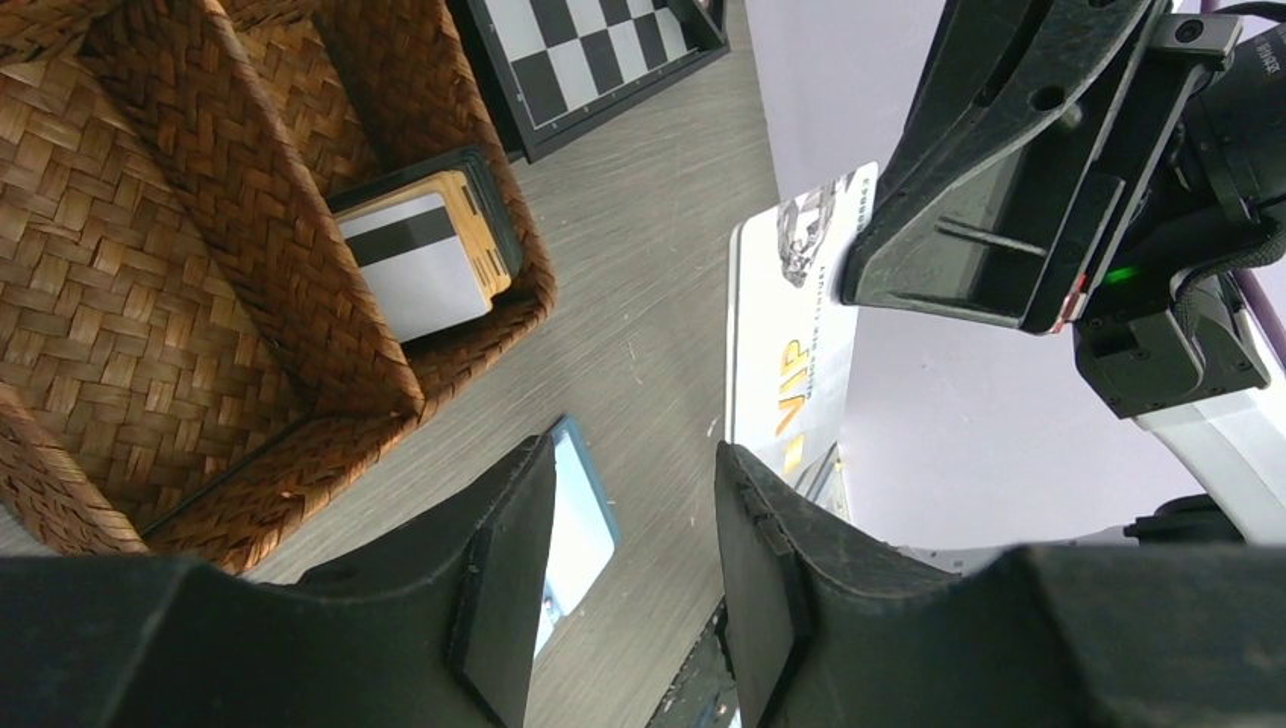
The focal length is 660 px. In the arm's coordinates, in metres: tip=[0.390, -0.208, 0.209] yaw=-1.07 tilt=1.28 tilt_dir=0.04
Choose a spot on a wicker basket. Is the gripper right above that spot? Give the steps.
Wicker basket: at (211, 390)
Spot straight below the gripper: (225, 454)
Offset right in the image ≈ -0.007 m
Offset up in the image ≈ 0.024 m
Image right, in the arm's axes = (cos(yaw), sin(yaw)) = (cos(-1.07), sin(-1.07)) = (0.480, -0.877)
Image up, in the arm's axes = (-sin(yaw), cos(yaw)) = (0.877, 0.480)
Move = offset right * image right + offset up * image up = -0.007 * (0.480, -0.877) + 0.024 * (0.877, 0.480) = (0.018, 0.018) m
Target = tip + move = (0.390, -0.208) + (0.018, 0.018) = (0.408, -0.190) m
Distance to move = sqrt(0.018^2 + 0.018^2) = 0.025 m
Lined up (within 0.02 m)? 0.025 >= 0.02, so no
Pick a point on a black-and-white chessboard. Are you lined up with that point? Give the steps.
Black-and-white chessboard: at (583, 53)
Spot straight below the gripper: (225, 454)
Offset right in the image ≈ 0.159 m
Offset up in the image ≈ 0.246 m
Image right, in the arm's axes = (cos(yaw), sin(yaw)) = (cos(-1.07), sin(-1.07)) = (0.480, -0.877)
Image up, in the arm's axes = (-sin(yaw), cos(yaw)) = (0.877, 0.480)
Move = offset right * image right + offset up * image up = 0.159 * (0.480, -0.877) + 0.246 * (0.877, 0.480) = (0.292, -0.021) m
Target = tip + move = (0.390, -0.208) + (0.292, -0.021) = (0.682, -0.229) m
Distance to move = sqrt(0.292^2 + (-0.021)^2) = 0.293 m
Lined up (within 0.02 m)? 0.293 >= 0.02, so no
